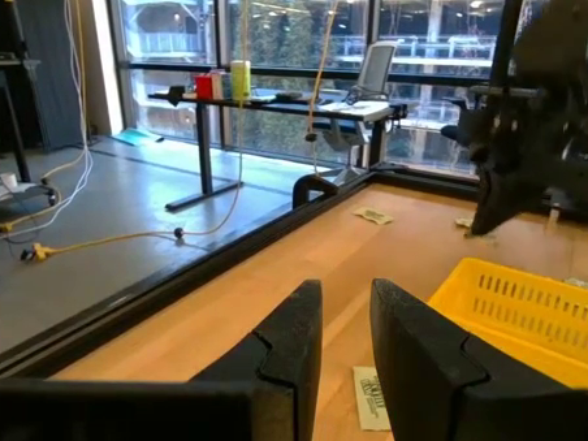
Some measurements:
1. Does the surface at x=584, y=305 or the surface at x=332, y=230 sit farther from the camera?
The surface at x=332, y=230.
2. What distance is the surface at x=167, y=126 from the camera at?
Around 426.8 centimeters.
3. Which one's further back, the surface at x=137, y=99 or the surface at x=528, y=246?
The surface at x=137, y=99.
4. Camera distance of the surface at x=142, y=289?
Around 40.8 centimeters.
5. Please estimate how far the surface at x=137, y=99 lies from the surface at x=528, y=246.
Around 442.4 centimeters.
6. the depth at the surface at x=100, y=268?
Around 218.9 centimeters.
